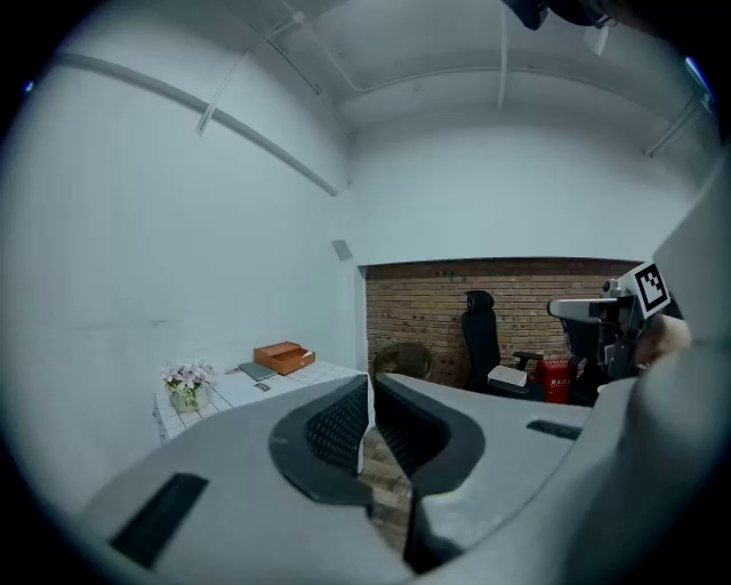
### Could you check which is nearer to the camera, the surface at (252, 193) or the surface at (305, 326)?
The surface at (252, 193)

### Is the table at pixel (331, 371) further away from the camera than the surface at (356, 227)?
No

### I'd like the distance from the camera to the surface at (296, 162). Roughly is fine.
1.1 m

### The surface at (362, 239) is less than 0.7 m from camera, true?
No

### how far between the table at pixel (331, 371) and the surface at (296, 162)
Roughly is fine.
1.5 m

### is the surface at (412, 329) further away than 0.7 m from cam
Yes

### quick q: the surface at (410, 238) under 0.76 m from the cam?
No

